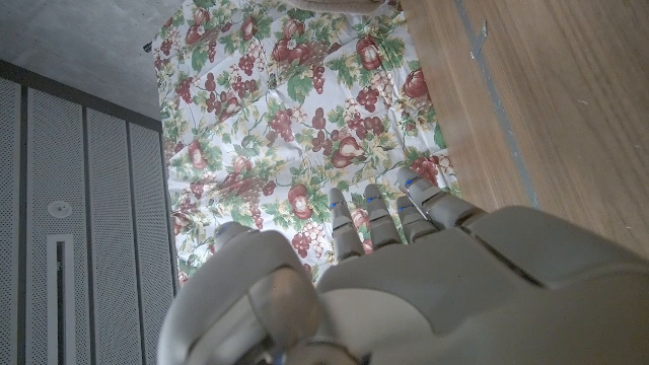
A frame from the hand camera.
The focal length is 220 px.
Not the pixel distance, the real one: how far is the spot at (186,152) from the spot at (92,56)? ~807 mm
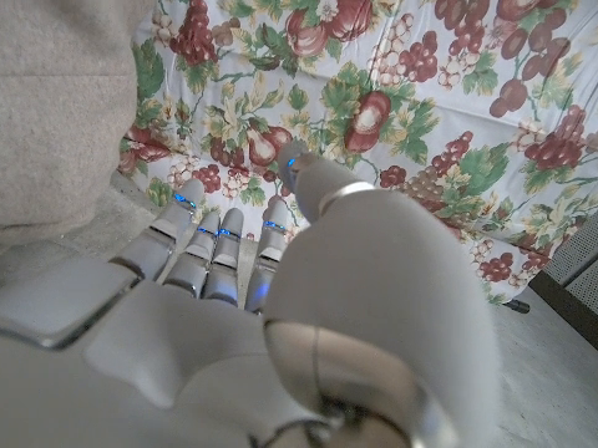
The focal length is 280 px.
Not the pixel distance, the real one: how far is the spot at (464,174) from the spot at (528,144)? ~96 mm
